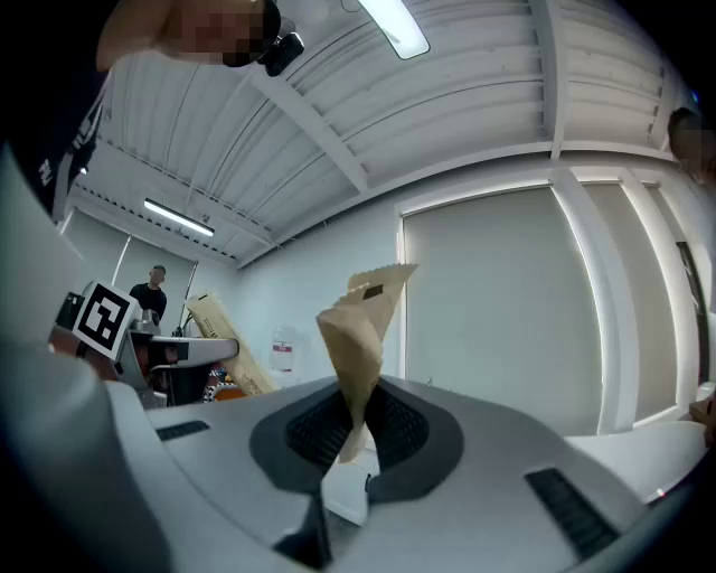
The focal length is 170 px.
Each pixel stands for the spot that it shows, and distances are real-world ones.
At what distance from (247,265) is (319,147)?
11.665ft

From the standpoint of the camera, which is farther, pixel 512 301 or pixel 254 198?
pixel 254 198

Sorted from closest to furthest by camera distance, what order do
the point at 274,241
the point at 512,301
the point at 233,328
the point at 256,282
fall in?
the point at 233,328 < the point at 512,301 < the point at 274,241 < the point at 256,282

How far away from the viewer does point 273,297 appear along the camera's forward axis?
8.231 ft

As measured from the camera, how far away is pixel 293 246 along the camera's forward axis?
2.62 meters

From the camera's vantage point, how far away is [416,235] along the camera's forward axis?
1.62 m

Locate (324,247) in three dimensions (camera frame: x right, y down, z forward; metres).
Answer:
(-0.444, -0.500, 2.110)

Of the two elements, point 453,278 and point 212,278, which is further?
point 212,278

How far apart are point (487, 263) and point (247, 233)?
3.30 meters

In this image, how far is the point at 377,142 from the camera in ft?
4.38

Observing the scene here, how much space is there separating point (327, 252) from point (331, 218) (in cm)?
54.8

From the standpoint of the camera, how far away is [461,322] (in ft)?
3.85

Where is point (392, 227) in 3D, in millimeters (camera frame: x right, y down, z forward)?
(320, -586, 1607)

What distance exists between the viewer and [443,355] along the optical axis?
1172 mm

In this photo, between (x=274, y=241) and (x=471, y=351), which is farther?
(x=274, y=241)

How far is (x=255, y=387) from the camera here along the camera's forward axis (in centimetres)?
18.9

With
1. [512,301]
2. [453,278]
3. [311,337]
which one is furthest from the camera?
[311,337]

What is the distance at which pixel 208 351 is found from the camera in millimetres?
147

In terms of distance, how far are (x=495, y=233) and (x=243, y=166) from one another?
8.960 feet

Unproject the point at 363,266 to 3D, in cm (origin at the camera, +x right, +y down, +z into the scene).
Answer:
(3.3, -19.7, 165.3)

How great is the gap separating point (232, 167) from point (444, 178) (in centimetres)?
241.5

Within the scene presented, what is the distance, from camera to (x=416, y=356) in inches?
50.60

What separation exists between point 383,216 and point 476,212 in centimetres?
92.8
